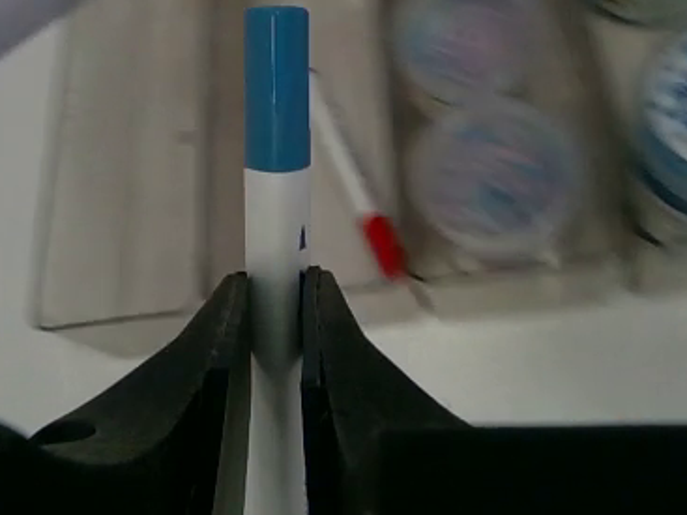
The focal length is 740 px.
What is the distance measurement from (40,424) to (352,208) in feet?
0.589

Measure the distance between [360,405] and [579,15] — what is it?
31.5 cm

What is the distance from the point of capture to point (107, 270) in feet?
1.200

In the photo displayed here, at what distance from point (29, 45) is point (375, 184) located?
251 millimetres

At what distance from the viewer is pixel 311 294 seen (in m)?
0.127

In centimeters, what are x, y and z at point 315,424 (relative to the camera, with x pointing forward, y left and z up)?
(7.7, 0.3, -1.7)

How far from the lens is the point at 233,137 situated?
0.376 meters

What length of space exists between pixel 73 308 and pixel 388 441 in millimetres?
334

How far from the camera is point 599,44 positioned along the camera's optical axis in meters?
0.340

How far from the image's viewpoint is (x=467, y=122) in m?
0.292

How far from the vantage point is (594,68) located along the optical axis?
0.337 m

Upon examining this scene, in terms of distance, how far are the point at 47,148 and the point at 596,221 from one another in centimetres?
29.3

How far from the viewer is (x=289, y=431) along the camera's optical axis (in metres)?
0.137

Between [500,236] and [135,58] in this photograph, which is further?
[135,58]

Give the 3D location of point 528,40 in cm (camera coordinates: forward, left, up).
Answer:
(29.9, -7.5, 8.8)

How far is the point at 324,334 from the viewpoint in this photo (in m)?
0.108

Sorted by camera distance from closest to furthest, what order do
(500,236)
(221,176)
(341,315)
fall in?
(341,315), (500,236), (221,176)

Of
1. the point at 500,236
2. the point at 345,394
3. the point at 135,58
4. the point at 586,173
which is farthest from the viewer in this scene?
the point at 135,58

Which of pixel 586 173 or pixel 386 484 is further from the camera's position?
pixel 586 173

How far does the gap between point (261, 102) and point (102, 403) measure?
0.069 metres

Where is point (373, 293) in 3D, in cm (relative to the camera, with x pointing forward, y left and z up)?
(31.7, -1.2, -1.5)

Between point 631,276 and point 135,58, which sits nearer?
point 631,276

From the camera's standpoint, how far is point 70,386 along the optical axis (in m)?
0.354
